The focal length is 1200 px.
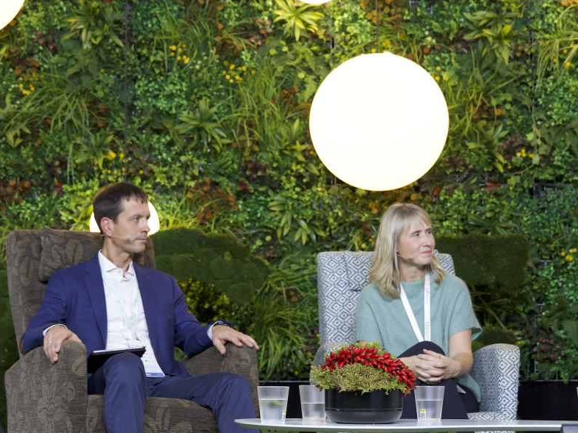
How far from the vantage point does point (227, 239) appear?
16.7ft

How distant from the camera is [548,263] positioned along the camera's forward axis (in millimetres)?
5363

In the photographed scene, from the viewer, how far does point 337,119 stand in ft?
16.4

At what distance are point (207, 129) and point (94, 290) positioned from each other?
1633 millimetres

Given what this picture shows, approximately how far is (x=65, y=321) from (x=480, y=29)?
2500 millimetres

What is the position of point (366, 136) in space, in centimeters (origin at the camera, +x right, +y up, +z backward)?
(32, 33, -496)

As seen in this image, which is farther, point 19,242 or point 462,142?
point 462,142

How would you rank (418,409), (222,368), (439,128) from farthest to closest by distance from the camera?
1. (439,128)
2. (222,368)
3. (418,409)

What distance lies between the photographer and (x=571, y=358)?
5311 mm

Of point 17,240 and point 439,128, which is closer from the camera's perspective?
point 17,240

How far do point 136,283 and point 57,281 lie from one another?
0.91ft

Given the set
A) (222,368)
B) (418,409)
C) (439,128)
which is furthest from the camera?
(439,128)

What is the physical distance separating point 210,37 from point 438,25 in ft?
3.39

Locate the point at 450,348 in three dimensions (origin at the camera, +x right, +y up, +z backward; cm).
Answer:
(53, -43, -393)

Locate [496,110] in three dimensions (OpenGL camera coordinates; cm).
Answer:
(93, 48, -541)

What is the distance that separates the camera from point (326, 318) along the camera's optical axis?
4.38m

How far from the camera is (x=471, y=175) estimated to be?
542cm

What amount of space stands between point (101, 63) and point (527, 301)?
2.20 metres

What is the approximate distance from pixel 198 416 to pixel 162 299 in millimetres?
510

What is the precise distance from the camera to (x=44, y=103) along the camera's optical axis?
547 cm

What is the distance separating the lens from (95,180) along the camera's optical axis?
547 cm

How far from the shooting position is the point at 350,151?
197 inches

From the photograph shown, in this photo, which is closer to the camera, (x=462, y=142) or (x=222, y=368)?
(x=222, y=368)
